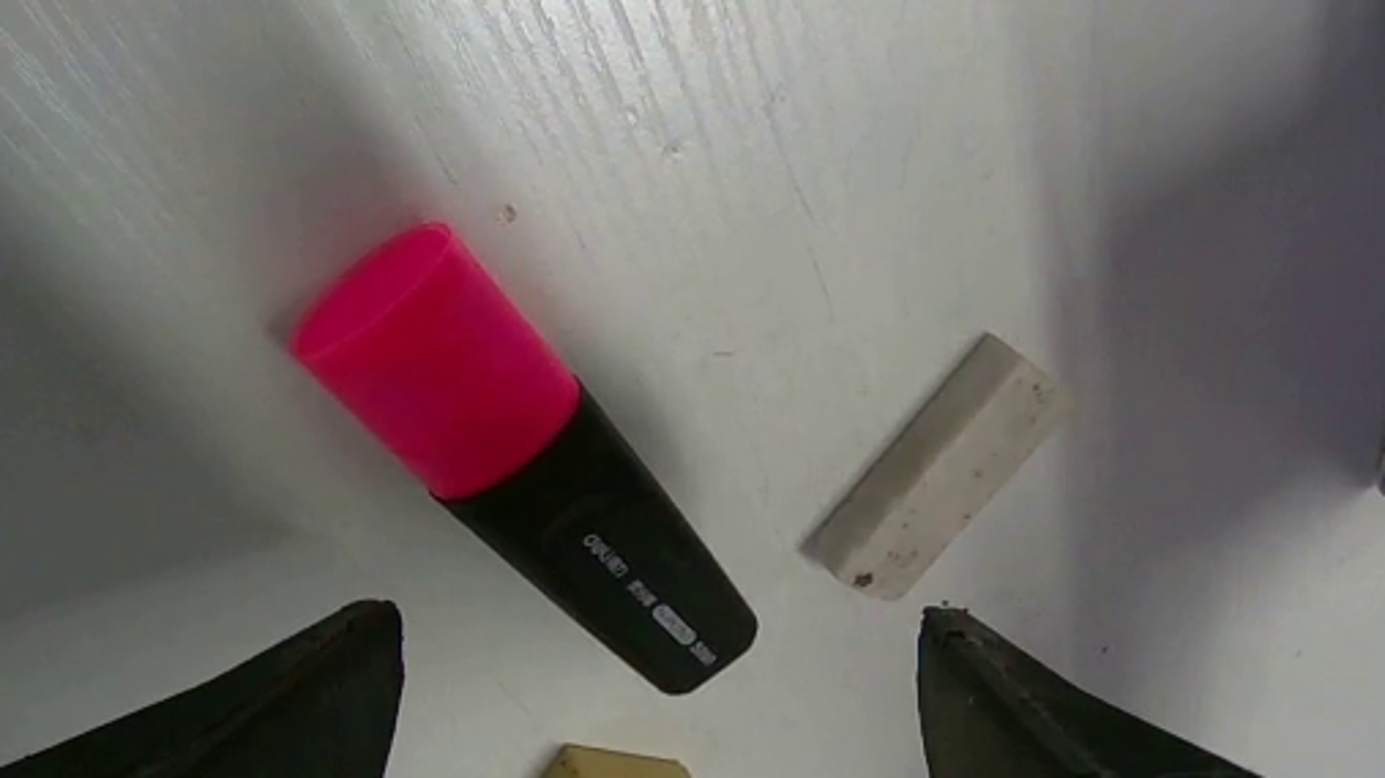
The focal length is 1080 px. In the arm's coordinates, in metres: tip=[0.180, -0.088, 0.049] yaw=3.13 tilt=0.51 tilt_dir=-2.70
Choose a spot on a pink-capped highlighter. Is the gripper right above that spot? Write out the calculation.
Pink-capped highlighter: pixel (419, 345)
Spot straight below the gripper: (585, 524)
Error right in the picture ≈ -0.019 m
Error up in the picture ≈ 0.037 m
Picture right, in the arm's axes = (cos(yaw), sin(yaw)) = (cos(3.13), sin(3.13)) = (-1.000, 0.012)
Picture up, in the arm's axes = (-sin(yaw), cos(yaw)) = (-0.012, -1.000)
Move = error right · picture right + error up · picture up = -0.019 · (-1.000, 0.012) + 0.037 · (-0.012, -1.000) = (0.019, -0.037) m
Target = tip + move = (0.180, -0.088) + (0.019, -0.037) = (0.199, -0.125) m
Length of the move = √(0.019² + (-0.037)²) = 0.042 m
Lined up (within 0.02 m)? 0.042 ≥ 0.02, so no
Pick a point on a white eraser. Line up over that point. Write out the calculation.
White eraser: pixel (995, 408)
Spot straight below the gripper: (585, 524)
Error right in the picture ≈ 0.081 m
Error up in the picture ≈ -0.002 m
Picture right, in the arm's axes = (cos(yaw), sin(yaw)) = (cos(3.13), sin(3.13)) = (-1.000, 0.012)
Picture up, in the arm's axes = (-sin(yaw), cos(yaw)) = (-0.012, -1.000)
Move = error right · picture right + error up · picture up = 0.081 · (-1.000, 0.012) + (-0.002) · (-0.012, -1.000) = (-0.081, 0.003) m
Target = tip + move = (0.180, -0.088) + (-0.081, 0.003) = (0.099, -0.085) m
Length of the move = √((-0.081)² + 0.003²) = 0.081 m
Lined up before the move (within 0.02 m)? 0.081 ≥ 0.02, so no
